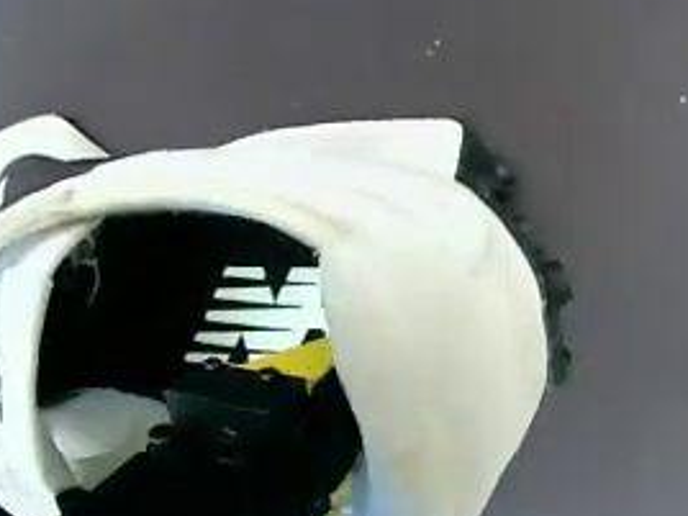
Question: depth from camera for the point at (542, 499)
Options: 0.19 m | 0.09 m
Answer: 0.19 m

Question: depth from camera for the point at (622, 263)
Options: 0.16 m | 0.08 m
Answer: 0.16 m

Question: depth from camera for the point at (419, 142)
Options: 0.06 m | 0.13 m
Answer: 0.13 m

Question: depth from camera for the point at (198, 8)
Options: 0.17 m | 0.27 m | 0.11 m | 0.07 m
Answer: 0.17 m

Question: depth from camera for the point at (340, 332)
Options: 0.04 m | 0.17 m | 0.38 m | 0.08 m
Answer: 0.08 m

Question: depth from camera for the point at (98, 196)
Options: 0.03 m | 0.06 m | 0.10 m | 0.02 m
Answer: 0.10 m

